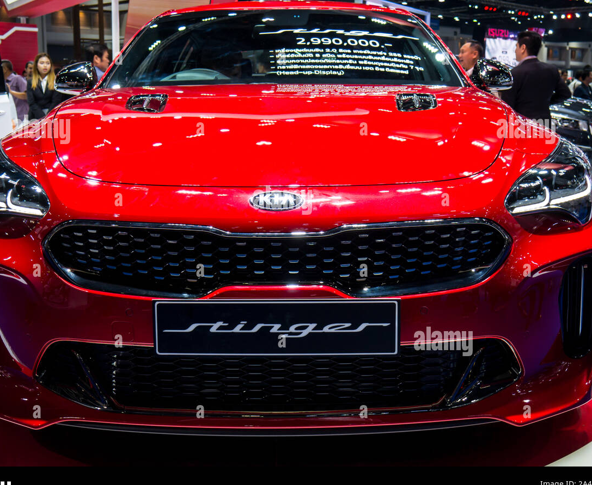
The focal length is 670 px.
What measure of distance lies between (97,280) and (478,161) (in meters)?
0.89

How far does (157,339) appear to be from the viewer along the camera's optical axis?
139 centimetres

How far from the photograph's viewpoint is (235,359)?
1.42 m

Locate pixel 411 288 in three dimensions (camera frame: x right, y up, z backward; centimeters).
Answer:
(24, -10, -140)

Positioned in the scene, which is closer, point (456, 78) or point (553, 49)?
point (456, 78)

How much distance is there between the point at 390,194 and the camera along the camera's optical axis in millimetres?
1399

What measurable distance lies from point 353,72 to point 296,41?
0.92ft

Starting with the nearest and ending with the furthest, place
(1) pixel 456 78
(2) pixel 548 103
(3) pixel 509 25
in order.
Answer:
(1) pixel 456 78 < (2) pixel 548 103 < (3) pixel 509 25

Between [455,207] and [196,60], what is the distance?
1475 millimetres

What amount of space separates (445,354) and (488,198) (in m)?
0.35

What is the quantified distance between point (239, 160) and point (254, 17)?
4.50ft

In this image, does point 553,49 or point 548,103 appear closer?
point 548,103

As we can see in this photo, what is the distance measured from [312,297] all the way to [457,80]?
1.36 m

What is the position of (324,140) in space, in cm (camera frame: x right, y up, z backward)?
(7, 24, -157)

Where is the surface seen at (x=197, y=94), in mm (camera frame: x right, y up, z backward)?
(-300, 449, -2015)

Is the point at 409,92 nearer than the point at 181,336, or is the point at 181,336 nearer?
the point at 181,336

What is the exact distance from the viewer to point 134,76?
8.09 ft

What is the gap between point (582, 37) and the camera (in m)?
36.4

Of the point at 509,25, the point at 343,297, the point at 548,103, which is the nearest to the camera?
the point at 343,297

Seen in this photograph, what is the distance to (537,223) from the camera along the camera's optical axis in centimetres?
147

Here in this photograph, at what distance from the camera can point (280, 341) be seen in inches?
55.1

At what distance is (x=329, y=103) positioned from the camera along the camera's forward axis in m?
1.87

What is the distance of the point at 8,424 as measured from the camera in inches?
75.4
